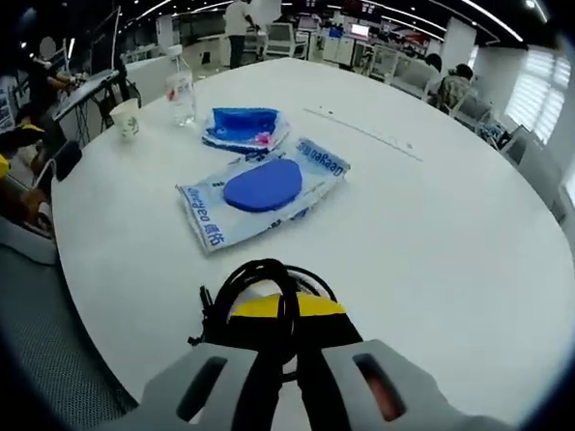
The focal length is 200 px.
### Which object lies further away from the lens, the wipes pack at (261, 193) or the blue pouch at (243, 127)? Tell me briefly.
I'd go with the blue pouch.

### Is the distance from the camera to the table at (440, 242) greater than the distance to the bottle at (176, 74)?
no

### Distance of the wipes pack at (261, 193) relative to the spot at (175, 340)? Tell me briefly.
Roughly 193 mm.

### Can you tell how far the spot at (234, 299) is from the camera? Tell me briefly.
Around 164 mm.

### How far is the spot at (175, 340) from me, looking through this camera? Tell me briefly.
That's 145 mm.

